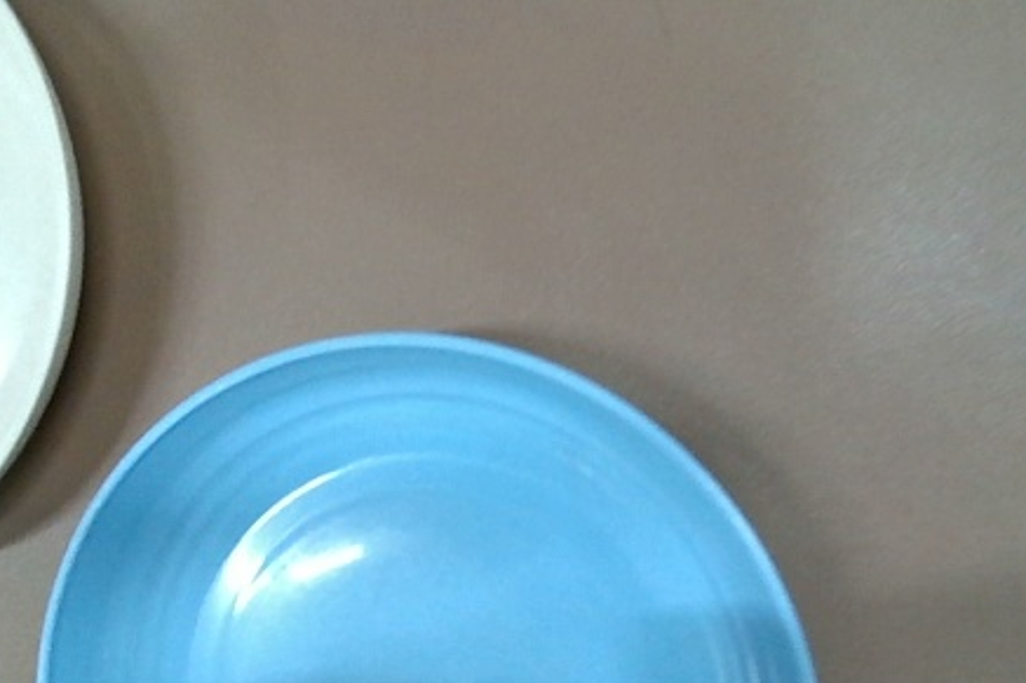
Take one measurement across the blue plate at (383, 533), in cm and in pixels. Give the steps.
Actual size ≈ 18.4 cm
Edges: (51, 617), (790, 606)
Size in pixels = √((790 - 51)² + (617 - 606)²) = 739 px
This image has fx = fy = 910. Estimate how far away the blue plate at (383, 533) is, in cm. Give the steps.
Distance from the camera = focal length · actual size / size in pixels = 910 · 18.4 / 739 = 22.7 cm
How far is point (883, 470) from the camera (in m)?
0.221
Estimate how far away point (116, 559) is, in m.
0.236
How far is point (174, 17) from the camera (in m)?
0.254
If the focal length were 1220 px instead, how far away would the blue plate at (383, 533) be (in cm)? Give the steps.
Distance from the camera = focal length · actual size / size in pixels = 1220 · 18.4 / 739 = 30.4 cm
